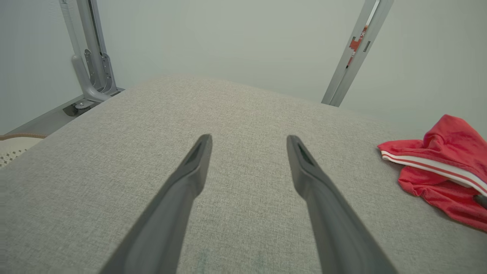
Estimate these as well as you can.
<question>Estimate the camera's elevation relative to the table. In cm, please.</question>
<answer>18.7 centimeters.</answer>
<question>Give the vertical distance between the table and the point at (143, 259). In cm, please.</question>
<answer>12.2 centimeters.</answer>
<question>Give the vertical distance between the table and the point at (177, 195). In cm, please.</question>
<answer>12.0 centimeters.</answer>
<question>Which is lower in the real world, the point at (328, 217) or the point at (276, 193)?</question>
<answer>The point at (276, 193).</answer>
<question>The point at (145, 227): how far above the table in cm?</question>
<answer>12.3 centimeters.</answer>
